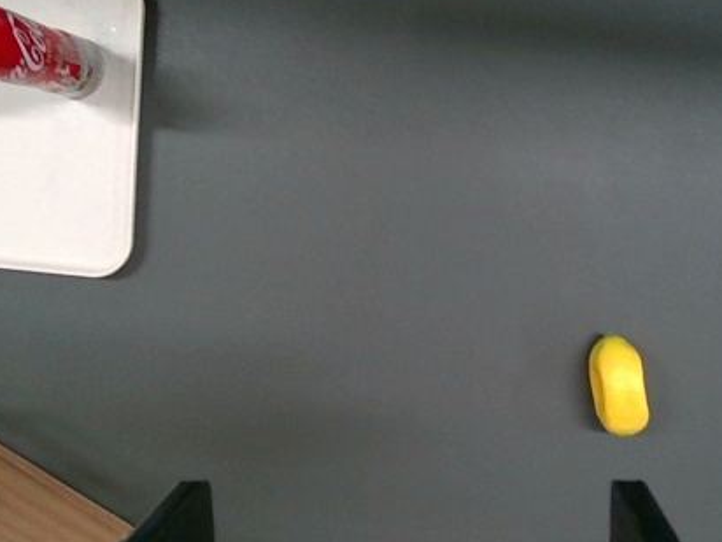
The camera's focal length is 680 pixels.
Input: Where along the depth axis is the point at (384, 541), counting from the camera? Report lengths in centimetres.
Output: It's roughly 63.0 cm from the lens.
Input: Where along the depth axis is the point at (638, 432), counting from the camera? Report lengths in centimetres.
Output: It's roughly 58.6 cm from the lens.
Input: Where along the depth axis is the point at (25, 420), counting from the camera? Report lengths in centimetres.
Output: It's roughly 66.2 cm from the lens.
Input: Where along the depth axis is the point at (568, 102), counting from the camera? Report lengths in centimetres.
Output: It's roughly 56.1 cm from the lens.
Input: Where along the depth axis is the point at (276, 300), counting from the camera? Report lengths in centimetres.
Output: It's roughly 61.6 cm from the lens.
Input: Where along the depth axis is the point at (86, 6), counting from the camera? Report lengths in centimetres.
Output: It's roughly 60.8 cm from the lens.
